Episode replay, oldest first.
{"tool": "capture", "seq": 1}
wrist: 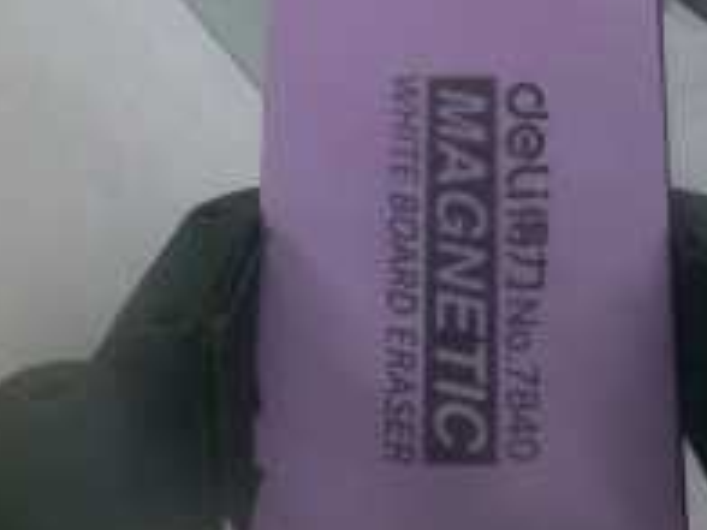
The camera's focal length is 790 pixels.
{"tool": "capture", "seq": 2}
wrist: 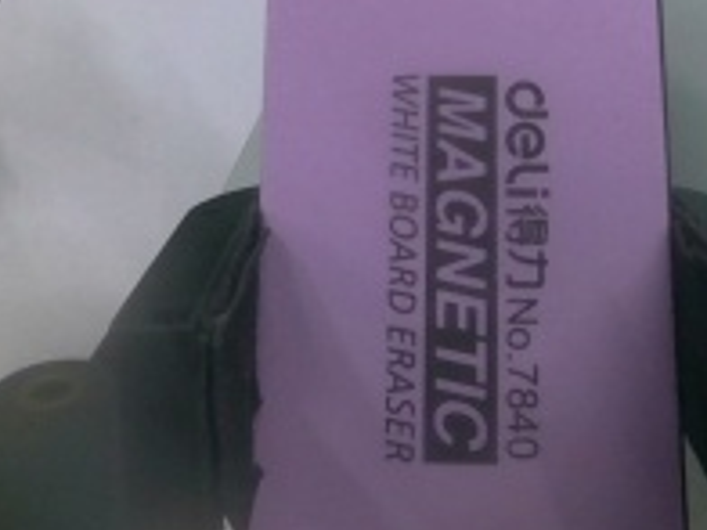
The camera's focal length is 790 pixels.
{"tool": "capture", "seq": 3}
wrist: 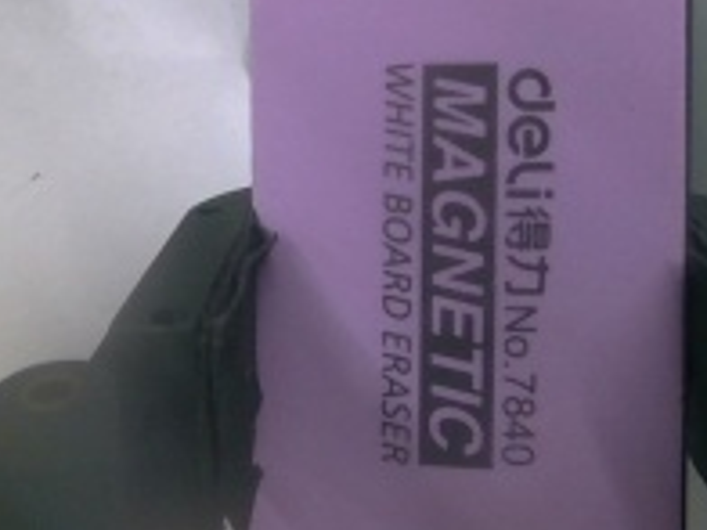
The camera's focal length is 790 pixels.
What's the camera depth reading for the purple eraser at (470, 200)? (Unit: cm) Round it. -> about 8 centimetres
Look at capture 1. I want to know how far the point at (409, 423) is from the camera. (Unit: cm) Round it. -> about 8 centimetres
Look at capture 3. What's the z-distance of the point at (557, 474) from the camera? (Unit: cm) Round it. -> about 8 centimetres
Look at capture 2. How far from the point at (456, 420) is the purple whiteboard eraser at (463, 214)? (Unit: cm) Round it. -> about 2 centimetres
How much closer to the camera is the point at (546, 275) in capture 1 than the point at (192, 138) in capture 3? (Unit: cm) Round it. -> 15 centimetres
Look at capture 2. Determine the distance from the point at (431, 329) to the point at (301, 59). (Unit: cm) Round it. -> about 3 centimetres
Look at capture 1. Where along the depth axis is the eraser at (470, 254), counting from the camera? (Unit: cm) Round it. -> about 8 centimetres
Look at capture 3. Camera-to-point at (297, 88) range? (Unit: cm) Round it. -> about 8 centimetres
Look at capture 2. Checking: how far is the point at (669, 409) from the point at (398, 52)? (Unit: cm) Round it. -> about 5 centimetres
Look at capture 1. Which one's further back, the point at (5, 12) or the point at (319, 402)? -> the point at (5, 12)
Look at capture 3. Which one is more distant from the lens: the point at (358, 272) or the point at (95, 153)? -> the point at (95, 153)
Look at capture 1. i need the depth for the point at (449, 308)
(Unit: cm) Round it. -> about 8 centimetres
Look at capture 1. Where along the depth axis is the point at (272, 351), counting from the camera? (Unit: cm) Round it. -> about 8 centimetres
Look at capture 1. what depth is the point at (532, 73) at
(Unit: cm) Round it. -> about 8 centimetres
